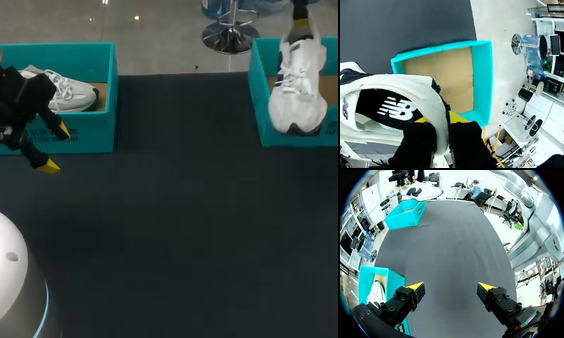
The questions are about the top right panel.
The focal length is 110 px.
Input: Not the pixel distance, the real one: how far is the point at column 441, row 7 from the point at column 432, row 48 (centimeters)? Answer in JSON.
Output: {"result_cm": 19.0}
Input: What distance separates the point at column 513, row 0 from the camera (centimeters)? Answer in JSON.
Output: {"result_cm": 122.1}
Input: Estimate how far from the lens the point at column 519, row 13 is. I need it in centimeters. Answer in JSON.
Output: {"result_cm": 135.9}
Input: what is distance between the point at column 507, row 47 and the point at column 519, row 13
I need it in centimeters. Answer in JSON.
Output: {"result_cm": 79.2}
Input: Which object, the point at column 441, row 7 or the point at column 507, row 47, has more distance to the camera? Answer in JSON.
Output: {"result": "point at column 507, row 47"}
Input: Estimate, in the real 3D scene, the distance from the point at column 513, row 0 to the point at column 442, row 28. I need it in centimeters. Answer in JSON.
Output: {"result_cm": 194.4}
Input: What's the distance from my viewpoint to the point at column 423, row 48 (centimeters)? Answer in JSON.
Output: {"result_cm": 36.6}
